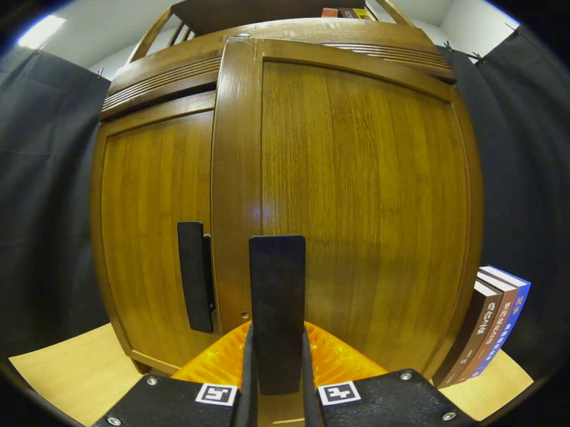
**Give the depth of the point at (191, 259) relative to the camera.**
approximately 24.3 centimeters

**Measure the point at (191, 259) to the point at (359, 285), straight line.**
approximately 18.3 centimeters

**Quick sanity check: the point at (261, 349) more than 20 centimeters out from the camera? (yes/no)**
no

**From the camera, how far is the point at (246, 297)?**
approximately 13.8 centimeters

